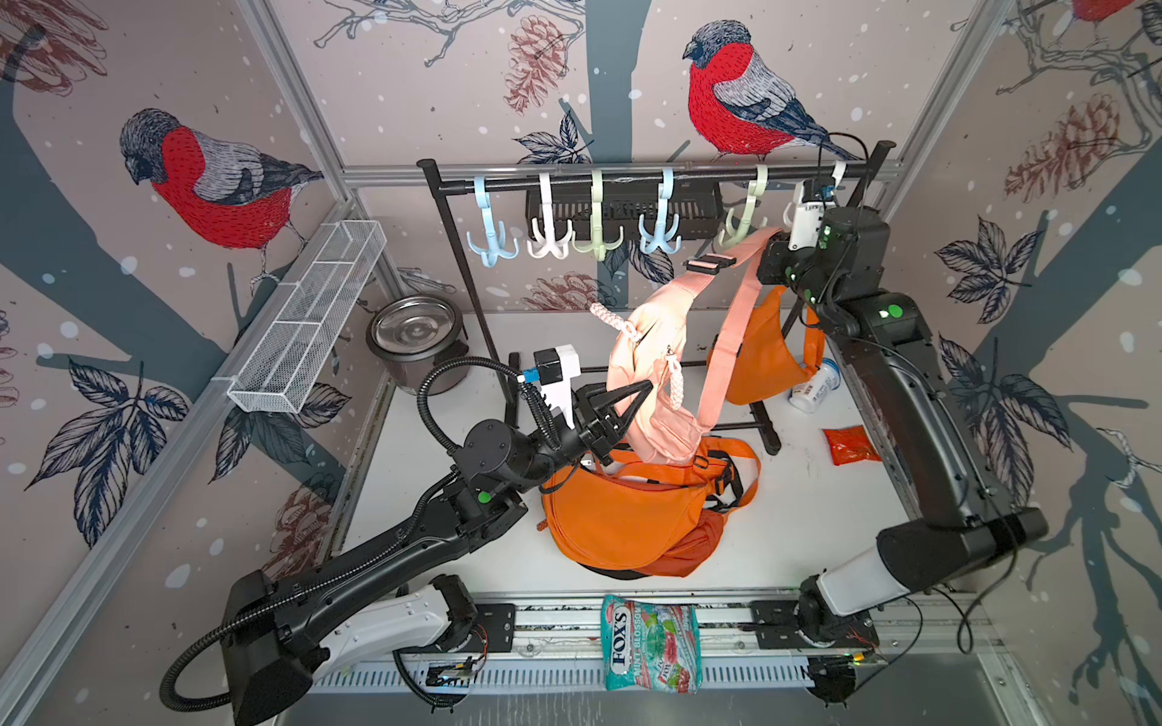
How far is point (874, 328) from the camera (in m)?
0.46
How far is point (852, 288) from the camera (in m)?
0.50
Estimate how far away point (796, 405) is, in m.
1.02
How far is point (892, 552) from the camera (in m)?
0.47
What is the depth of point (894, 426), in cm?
46.6
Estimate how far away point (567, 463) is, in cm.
52.6
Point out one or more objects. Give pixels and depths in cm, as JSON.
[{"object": "red snack packet", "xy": [847, 444], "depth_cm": 94.5}]
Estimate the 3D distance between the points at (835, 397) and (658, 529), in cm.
56.3
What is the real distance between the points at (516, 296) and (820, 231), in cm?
88.3
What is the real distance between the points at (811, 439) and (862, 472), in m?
0.11
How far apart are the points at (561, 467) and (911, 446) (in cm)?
37.4
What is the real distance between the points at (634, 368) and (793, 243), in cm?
28.9
